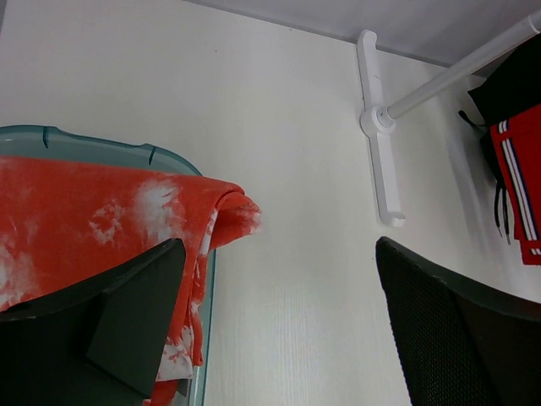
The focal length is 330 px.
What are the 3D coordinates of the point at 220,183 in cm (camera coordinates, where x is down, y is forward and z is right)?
(-1.7, 29.6, -4.9)

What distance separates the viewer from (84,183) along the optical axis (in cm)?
27.6

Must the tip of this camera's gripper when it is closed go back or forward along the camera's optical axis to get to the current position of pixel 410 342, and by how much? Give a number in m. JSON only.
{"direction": "back", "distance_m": 0.039}

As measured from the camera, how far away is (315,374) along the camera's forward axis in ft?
1.39

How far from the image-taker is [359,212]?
1.701 feet

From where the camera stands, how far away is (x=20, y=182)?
0.907 ft

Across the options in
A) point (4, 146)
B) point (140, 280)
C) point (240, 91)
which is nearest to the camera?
point (140, 280)

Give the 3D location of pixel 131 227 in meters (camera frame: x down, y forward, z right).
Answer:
(0.019, 0.270, -0.118)

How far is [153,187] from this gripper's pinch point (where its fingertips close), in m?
0.16

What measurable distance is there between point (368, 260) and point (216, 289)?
23.2cm

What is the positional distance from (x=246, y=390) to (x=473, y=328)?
380 millimetres

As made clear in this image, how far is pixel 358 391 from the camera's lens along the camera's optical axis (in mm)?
438

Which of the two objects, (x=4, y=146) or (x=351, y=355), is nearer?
(x=4, y=146)

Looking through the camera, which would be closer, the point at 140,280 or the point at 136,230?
the point at 140,280

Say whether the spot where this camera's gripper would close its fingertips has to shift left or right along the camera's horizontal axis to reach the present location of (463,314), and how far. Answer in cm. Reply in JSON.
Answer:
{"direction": "right", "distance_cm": 4.4}

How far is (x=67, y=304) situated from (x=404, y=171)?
578 mm

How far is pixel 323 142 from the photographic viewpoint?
20.95 inches

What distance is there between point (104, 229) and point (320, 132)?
368 millimetres

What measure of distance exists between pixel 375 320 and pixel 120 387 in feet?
1.45

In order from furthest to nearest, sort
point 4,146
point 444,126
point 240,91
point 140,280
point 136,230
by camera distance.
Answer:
point 444,126 → point 240,91 → point 4,146 → point 136,230 → point 140,280

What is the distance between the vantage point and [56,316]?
0.07 m

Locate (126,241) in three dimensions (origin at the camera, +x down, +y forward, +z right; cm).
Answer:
(3.1, 27.2, -12.3)

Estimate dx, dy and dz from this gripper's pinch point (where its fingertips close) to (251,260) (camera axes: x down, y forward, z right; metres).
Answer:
(0.056, 0.287, -0.032)

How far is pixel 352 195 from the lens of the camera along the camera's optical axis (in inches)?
20.57

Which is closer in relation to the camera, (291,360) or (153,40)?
(291,360)

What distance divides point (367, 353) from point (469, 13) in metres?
0.62

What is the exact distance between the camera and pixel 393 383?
458mm
